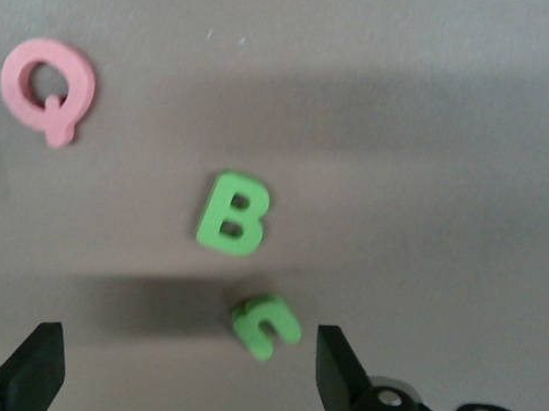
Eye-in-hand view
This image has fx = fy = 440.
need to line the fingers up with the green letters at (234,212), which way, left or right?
right
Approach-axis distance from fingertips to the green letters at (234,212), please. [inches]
0.6 in
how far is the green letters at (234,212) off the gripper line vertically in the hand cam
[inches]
up by 2.0 in
